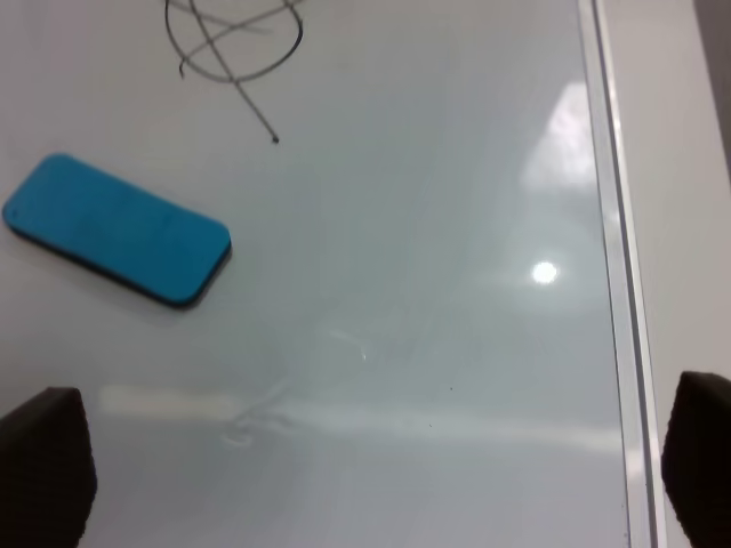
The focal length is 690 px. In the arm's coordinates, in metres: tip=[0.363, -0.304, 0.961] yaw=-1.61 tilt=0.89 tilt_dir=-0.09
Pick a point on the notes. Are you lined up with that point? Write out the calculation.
Notes: pixel (230, 47)
Going straight down, the gripper lands: below the picture
Offset right in the picture: about -0.075 m
Offset up in the picture: about 0.304 m
Picture right, in the arm's axes = (cos(yaw), sin(yaw)) = (cos(-1.61), sin(-1.61)) = (-0.039, -0.999)
Picture up, in the arm's axes = (-sin(yaw), cos(yaw)) = (0.999, -0.039)
Move = offset right * picture right + offset up * picture up = -0.075 * (-0.039, -0.999) + 0.304 * (0.999, -0.039) = (0.307, 0.063) m
Target = tip + move = (0.363, -0.304) + (0.307, 0.063) = (0.670, -0.241) m
Length of the move = sqrt(0.307^2 + 0.063^2) = 0.313 m
Lined up (within 0.02 m)? 0.313 >= 0.02, so no
